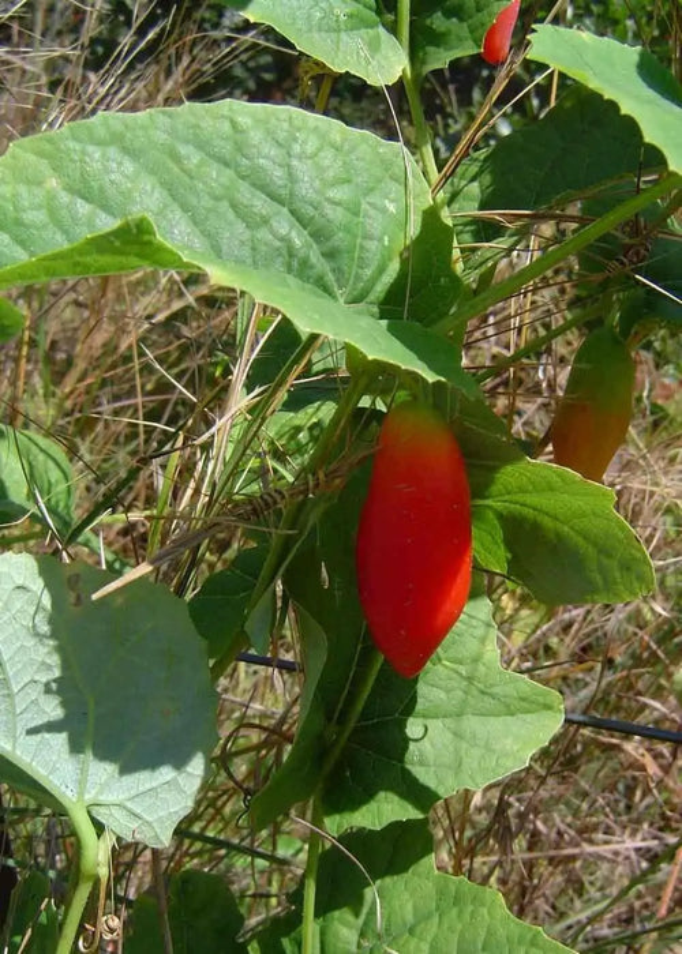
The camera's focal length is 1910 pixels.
* **the large green leaf at pixel (397, 710) physical width:** 66 mm
* **lens-to-large green leaf at pixel (397, 710) distance:** 427 mm
* **gripper opening for the green stem at pixel (352, 713):** 4 mm
